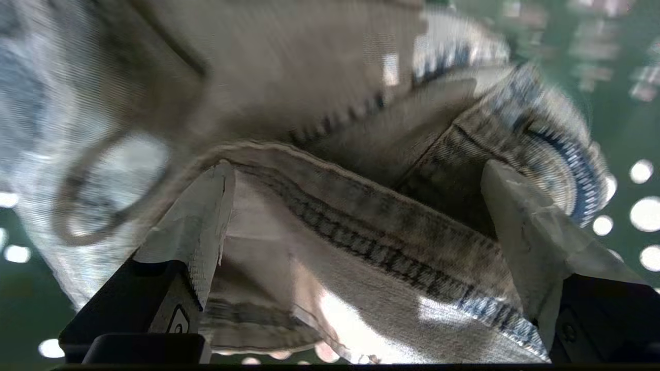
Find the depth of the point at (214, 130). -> ~13.3 centimetres
